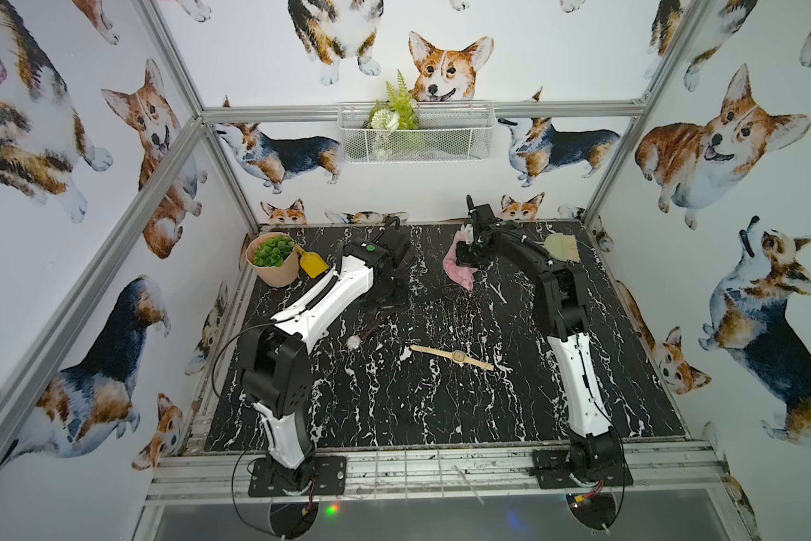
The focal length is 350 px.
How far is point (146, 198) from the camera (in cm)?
71.5
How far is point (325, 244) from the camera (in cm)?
119.1
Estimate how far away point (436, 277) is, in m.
1.098
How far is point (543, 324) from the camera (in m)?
0.660
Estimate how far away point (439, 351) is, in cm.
93.8
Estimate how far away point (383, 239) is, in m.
0.714
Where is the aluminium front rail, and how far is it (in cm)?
(199, 476), 76.1 cm
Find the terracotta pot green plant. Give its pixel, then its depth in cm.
(274, 257), 96.6 cm
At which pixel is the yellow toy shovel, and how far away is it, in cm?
(314, 266), 111.8 cm
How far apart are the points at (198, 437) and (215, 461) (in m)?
0.079
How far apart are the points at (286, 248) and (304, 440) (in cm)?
53.4
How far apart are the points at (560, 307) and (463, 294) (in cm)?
39.9
